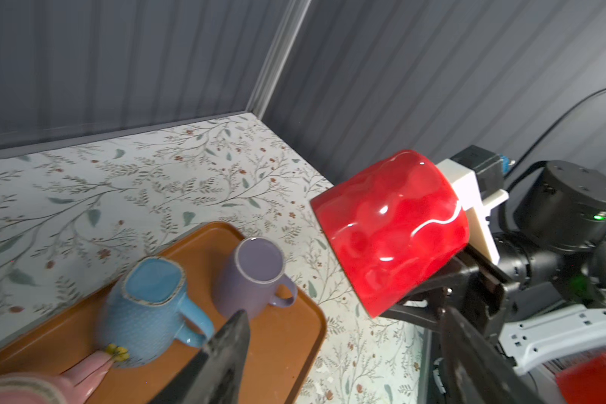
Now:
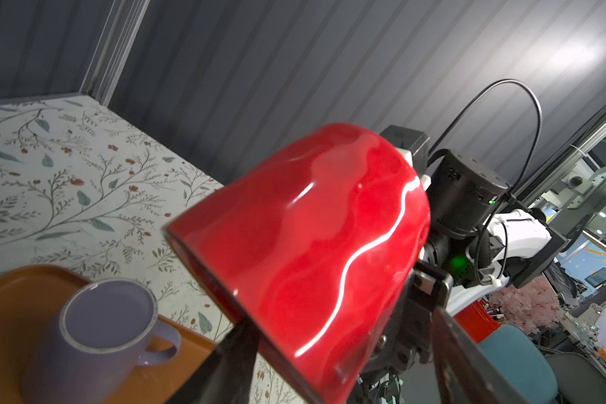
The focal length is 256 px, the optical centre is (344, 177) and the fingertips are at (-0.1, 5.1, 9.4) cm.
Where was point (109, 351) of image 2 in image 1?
[258, 282]
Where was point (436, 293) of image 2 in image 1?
[497, 293]
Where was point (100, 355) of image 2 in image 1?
[253, 283]
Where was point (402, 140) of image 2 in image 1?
[473, 160]
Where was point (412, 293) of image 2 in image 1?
[477, 288]
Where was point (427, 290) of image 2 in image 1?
[491, 289]
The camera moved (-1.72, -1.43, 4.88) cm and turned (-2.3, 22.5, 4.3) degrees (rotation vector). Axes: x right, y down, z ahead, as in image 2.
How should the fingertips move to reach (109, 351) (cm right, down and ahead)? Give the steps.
Match in image 1: (258, 282)
Lens distortion: small
With the camera's turn undone = (258, 282) rotated by (2.3, -22.5, -4.3) degrees = (135, 306)
Shift in y = 306 - 351 = -45 px
Pixels from centre = 306 - 177 = 129 px
Depth = (focal length * move down - pixels from centre * move ahead) / shift = (256 * (-1.43) - 129 * 4.88) / (-45) = (-366.08 - 629.52) / (-45) = -995.6 / (-45) = 22.1 cm
Right of the camera: about -20.5 cm
Down from the camera: about 14.1 cm
Offset = (right, down, depth) - fingertips = (-20.5, 14.1, 22.1) - (-0.1, 5.1, 9.4) = (-20.4, 9.0, 12.7) cm
If I closed now, would that point be between the fingertips? no
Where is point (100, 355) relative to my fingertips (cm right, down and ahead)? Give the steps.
Match in image 1: (253, 283)
Lens distortion: small
With the camera's turn undone = (253, 283) rotated by (2.3, -22.5, -4.3) degrees = (128, 309)
Shift in y = 309 - 355 = -46 px
Pixels from centre = 309 - 177 = 132 px
Depth = (focal length * move down - pixels from centre * move ahead) / shift = (256 * (-1.43) - 132 * 4.88) / (-46) = (-366.08 - 644.16) / (-46) = -1010.24 / (-46) = 22.0 cm
Right of the camera: about -21.2 cm
Down from the camera: about 14.4 cm
Offset = (right, down, depth) - fingertips = (-21.2, 14.4, 22.0) - (-0.1, 5.1, 9.4) = (-21.1, 9.3, 12.6) cm
If I closed now, would that point be between the fingertips? no
